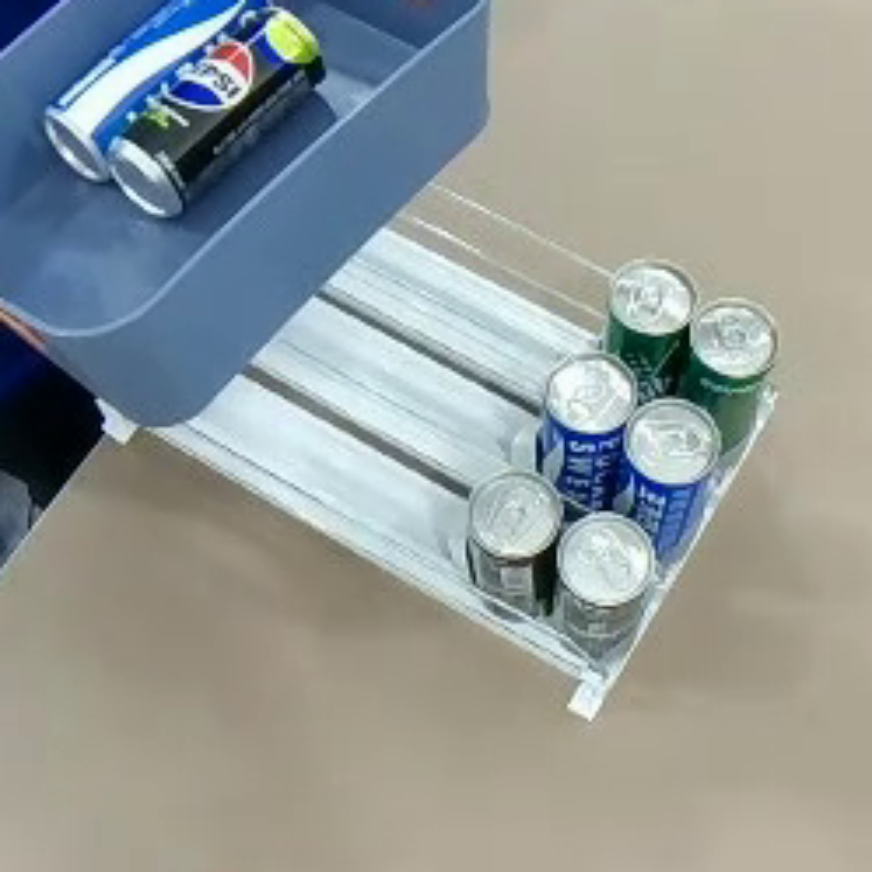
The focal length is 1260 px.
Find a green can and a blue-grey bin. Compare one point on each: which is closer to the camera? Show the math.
Green can: at (733, 334), depth ≈ 70.2 cm
Blue-grey bin: at (330, 176), depth ≈ 56.0 cm
Depths: 56.0 < 70.2
Closer to the camera: blue-grey bin
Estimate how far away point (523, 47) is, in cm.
95.6
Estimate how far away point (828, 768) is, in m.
0.756
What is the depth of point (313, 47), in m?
0.605
